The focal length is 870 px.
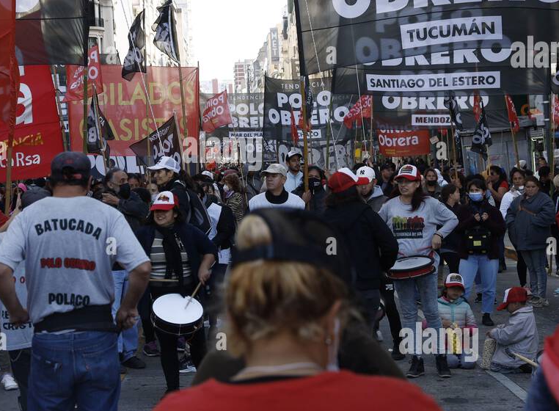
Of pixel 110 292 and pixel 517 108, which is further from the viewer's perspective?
pixel 517 108

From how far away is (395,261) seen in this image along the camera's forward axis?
816 cm

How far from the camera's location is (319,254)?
1.97 m

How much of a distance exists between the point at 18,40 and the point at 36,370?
6329 mm

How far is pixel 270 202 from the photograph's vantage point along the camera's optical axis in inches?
357

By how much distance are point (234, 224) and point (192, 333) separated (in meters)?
2.60

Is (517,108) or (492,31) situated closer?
(492,31)

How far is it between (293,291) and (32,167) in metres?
9.28

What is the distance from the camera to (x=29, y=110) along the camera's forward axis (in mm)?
11495

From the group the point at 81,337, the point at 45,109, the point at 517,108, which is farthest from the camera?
the point at 517,108

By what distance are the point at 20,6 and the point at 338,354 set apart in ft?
26.1

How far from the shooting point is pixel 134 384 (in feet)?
26.3

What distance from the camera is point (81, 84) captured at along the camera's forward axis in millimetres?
19022

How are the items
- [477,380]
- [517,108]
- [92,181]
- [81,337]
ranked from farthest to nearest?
[517,108] → [92,181] → [477,380] → [81,337]

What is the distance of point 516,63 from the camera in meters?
8.87

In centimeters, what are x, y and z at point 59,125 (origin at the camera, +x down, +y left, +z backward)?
(-104, 284, -1106)

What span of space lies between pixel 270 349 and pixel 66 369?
2.68m

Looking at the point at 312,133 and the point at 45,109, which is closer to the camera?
the point at 45,109

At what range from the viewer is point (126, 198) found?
12.5m

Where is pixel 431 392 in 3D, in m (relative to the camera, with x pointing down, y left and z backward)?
(1.58, -1.28, -7.49)

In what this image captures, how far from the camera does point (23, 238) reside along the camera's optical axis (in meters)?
4.41

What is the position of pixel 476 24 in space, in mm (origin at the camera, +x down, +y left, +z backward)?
(-1819, -1974, -8837)

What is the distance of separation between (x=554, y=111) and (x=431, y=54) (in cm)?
1459
